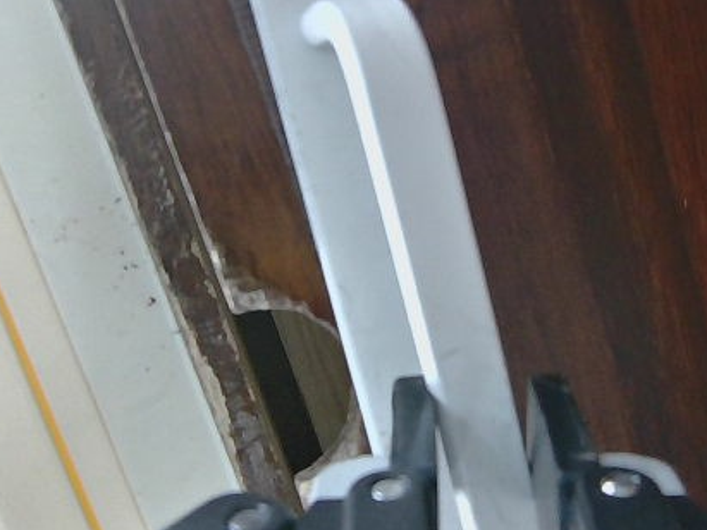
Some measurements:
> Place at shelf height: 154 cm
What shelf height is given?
154 cm
> Given 0.22 meters, is pixel (231, 506) nearer the camera than that?
yes
> What's the distance to pixel (49, 314) from the camera position?
It's roughly 0.230 meters from the lens.
> Quick sanity check: pixel (580, 460) more than 0.2 meters out from the camera?
no
> Let me know the depth of the handle near (398, 200).
Maybe 0.134 meters.
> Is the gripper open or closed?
Partly open
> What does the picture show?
A close-up of black gripper fingers by a long silver-white bar on a dark reddish-brown wood surface, next to a rough-edged hole.
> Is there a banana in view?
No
